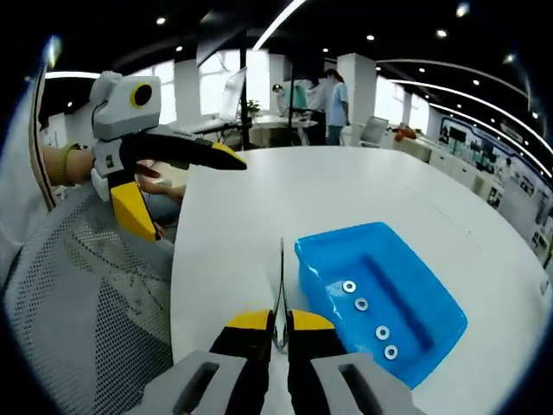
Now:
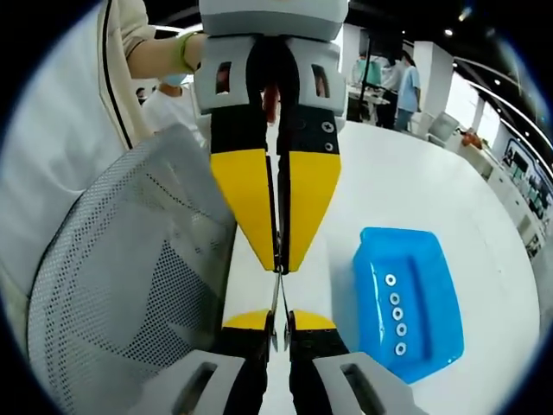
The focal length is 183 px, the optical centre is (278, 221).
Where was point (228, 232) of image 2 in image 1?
[163, 278]
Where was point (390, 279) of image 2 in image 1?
[349, 286]
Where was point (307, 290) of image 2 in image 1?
hidden
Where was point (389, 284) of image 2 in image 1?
[349, 291]
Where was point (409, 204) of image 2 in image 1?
[350, 206]
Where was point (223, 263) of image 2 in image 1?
[164, 312]
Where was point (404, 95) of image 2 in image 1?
[333, 112]
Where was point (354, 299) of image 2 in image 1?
hidden
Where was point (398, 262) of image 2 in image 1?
[352, 265]
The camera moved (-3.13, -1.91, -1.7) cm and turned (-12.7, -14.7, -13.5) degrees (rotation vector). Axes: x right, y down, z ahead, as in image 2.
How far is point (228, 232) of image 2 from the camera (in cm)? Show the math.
In image 1: (163, 278)
Lens distortion: too large to triangulate
Depth ≈ 25.3 cm
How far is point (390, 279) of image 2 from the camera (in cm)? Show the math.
In image 1: (349, 286)
Lens distortion: too large to triangulate
Depth ≈ 19.0 cm
